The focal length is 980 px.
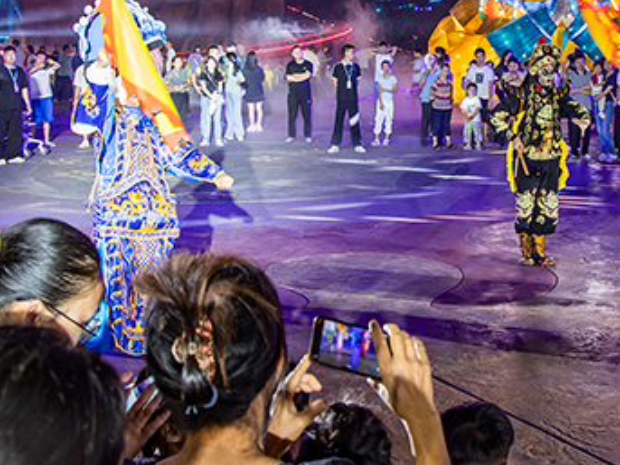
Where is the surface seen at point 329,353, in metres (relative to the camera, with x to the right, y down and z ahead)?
(0.05, 0.27, 2.26)

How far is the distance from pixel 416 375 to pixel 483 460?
0.74 m

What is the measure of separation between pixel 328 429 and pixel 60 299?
98 cm

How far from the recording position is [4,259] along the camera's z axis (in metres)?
3.19

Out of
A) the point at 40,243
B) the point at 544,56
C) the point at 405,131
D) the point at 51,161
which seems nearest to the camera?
the point at 40,243

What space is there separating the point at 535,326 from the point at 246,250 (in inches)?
131

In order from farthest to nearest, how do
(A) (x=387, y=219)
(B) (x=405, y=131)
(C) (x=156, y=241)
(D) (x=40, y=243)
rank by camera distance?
1. (B) (x=405, y=131)
2. (A) (x=387, y=219)
3. (C) (x=156, y=241)
4. (D) (x=40, y=243)

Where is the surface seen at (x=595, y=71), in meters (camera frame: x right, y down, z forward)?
(4.52, -2.53, 14.99)

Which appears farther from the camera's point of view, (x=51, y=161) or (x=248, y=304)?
(x=51, y=161)

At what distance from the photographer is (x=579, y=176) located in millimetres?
13690

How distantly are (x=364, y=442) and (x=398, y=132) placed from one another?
17634mm

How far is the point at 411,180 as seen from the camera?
13.5m

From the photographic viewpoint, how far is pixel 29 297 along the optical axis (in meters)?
3.14

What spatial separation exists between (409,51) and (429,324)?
31887 mm

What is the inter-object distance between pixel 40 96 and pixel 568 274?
39.2ft

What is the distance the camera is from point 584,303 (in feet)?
23.9

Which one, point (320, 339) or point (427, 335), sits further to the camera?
point (427, 335)

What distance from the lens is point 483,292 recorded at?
7.63 meters

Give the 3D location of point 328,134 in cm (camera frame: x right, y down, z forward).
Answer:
(39, -202, 2023)

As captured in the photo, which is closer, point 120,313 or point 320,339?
point 320,339

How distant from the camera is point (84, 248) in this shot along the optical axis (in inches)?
128

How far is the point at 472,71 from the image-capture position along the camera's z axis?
1656 cm

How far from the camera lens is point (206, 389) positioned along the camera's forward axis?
213 centimetres
